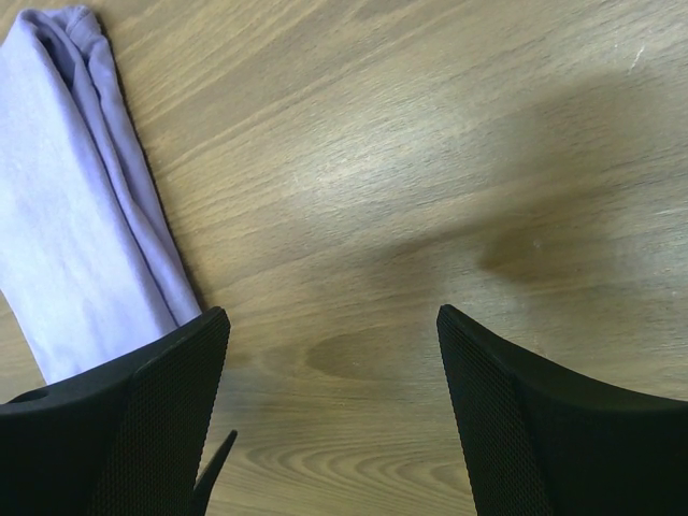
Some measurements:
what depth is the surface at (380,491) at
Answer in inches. Around 9.3 in.
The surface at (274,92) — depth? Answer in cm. Around 19.0 cm.
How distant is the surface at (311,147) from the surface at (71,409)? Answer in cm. Around 14.6 cm.
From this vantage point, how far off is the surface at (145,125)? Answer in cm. Around 23.6 cm.
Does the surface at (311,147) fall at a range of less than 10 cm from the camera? No.
